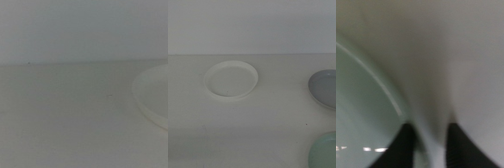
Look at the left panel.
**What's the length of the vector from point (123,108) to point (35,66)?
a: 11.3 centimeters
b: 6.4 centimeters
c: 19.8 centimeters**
c

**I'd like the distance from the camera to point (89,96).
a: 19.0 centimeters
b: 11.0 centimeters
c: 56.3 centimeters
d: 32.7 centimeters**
c

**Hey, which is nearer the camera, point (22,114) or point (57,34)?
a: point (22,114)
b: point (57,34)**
a

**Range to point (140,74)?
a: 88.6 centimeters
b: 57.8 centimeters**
b

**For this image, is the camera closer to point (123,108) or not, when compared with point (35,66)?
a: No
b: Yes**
b

